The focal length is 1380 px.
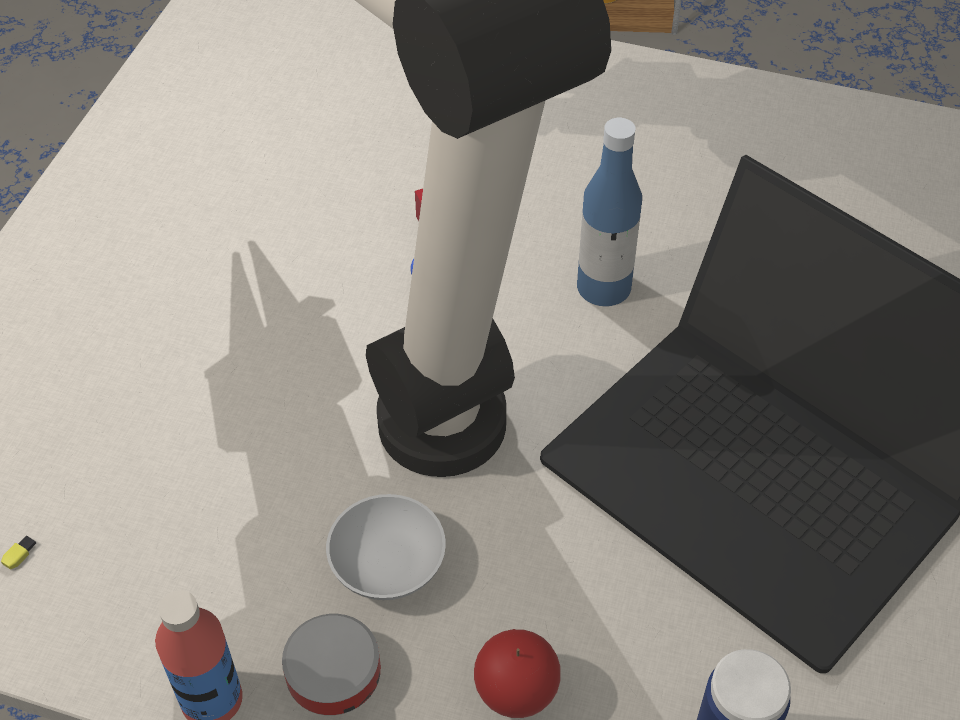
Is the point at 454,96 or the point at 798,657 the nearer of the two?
the point at 454,96

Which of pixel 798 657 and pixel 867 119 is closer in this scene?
pixel 798 657

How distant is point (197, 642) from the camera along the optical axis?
3.621 feet

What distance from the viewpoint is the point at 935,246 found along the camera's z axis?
1552 mm

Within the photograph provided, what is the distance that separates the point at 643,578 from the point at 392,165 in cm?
61.2

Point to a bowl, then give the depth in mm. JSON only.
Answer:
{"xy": [385, 546], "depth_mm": 1310}

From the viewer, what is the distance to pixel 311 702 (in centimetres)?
119.0

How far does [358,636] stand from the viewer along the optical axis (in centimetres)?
121.8

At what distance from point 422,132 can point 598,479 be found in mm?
542

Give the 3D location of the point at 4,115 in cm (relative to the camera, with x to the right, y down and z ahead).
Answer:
(-89.4, -46.0, 259.5)

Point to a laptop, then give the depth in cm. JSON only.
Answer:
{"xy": [788, 420], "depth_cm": 138.8}

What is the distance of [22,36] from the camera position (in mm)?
2738

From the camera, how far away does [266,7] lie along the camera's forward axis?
5.981 feet

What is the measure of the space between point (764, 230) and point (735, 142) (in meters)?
0.336

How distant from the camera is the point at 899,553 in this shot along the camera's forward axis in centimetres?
129.4

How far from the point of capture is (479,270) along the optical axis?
110.1 centimetres

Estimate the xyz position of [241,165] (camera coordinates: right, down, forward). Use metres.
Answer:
(-0.283, -0.231, 1.638)

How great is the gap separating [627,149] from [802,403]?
1.031 ft

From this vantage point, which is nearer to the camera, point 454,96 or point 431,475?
point 454,96
